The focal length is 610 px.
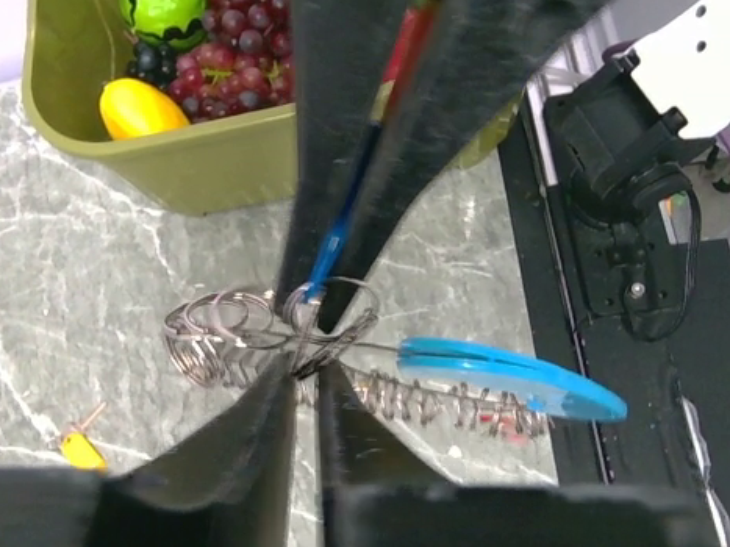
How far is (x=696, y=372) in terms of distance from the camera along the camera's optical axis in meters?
0.467

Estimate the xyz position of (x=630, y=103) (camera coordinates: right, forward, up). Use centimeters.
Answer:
(16.3, 38.8, 10.4)

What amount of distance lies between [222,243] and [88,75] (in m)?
0.181

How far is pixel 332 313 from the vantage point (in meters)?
0.127

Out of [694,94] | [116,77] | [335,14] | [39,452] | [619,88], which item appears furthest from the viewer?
[116,77]

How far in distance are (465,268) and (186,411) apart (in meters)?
0.266

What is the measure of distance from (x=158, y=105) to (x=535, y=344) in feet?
1.161

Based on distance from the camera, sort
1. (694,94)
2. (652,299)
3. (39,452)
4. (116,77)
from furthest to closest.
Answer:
(116,77), (39,452), (652,299), (694,94)

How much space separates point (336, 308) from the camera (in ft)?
0.413

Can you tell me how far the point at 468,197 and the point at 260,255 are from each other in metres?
0.190

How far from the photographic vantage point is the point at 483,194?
540mm

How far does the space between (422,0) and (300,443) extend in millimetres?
65

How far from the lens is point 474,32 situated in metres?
0.083

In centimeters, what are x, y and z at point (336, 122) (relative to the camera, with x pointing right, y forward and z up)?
(-0.4, 9.7, 2.4)

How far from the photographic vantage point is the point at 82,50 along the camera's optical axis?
0.509 metres

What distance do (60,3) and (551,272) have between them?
45.6 centimetres

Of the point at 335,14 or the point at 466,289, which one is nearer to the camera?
the point at 335,14

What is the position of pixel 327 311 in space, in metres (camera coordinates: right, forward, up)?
(-0.008, 0.126, -0.008)

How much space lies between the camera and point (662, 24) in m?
0.572

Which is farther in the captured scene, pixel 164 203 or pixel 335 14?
pixel 164 203

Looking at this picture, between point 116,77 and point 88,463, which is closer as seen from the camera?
point 88,463

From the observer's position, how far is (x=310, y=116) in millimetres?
96

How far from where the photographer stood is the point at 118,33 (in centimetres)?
56.6
